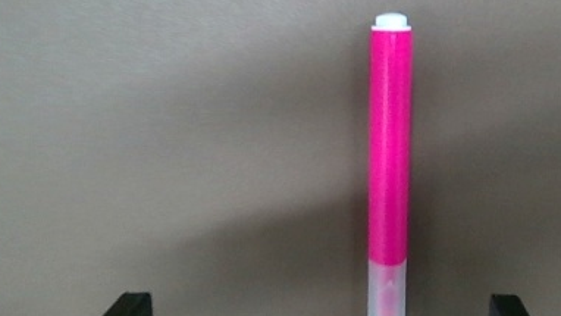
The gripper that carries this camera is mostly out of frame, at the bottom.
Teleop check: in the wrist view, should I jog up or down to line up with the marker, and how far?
Up 3.2 centimeters
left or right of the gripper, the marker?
Right
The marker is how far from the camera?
About 21.5 centimeters
